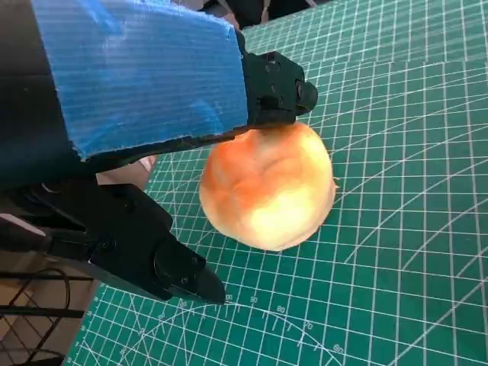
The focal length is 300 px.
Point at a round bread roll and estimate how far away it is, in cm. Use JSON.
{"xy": [268, 186], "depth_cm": 13.7}
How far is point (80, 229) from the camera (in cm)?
7.4
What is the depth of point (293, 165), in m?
0.14
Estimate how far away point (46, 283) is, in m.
1.31
